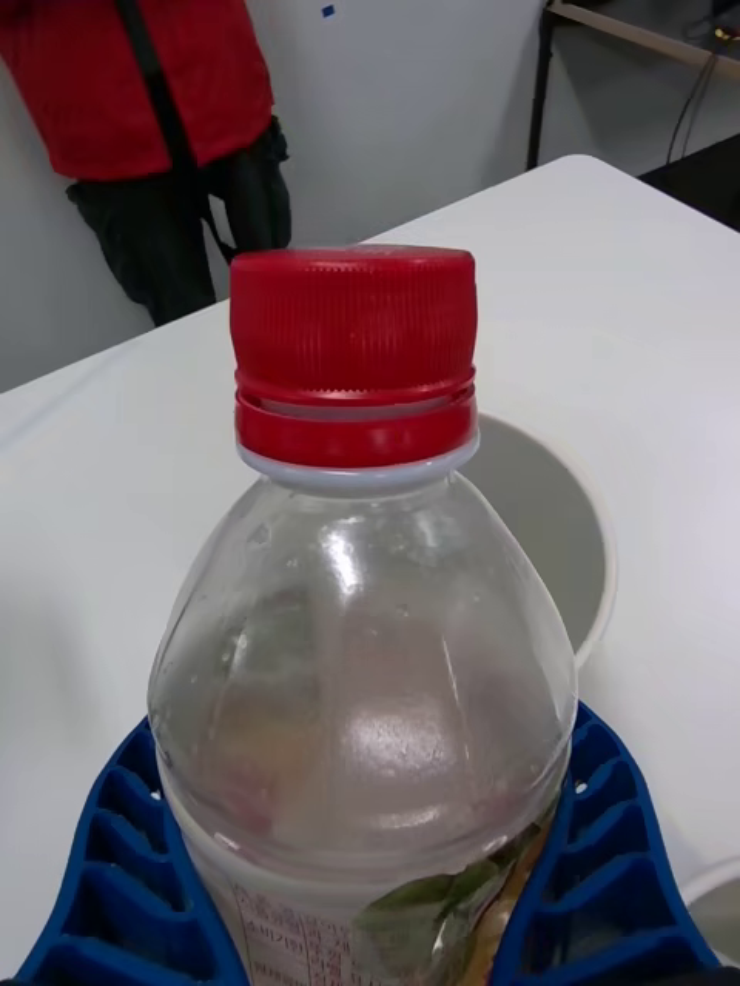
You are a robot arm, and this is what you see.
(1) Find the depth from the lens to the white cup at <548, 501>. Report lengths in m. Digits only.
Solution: 0.373
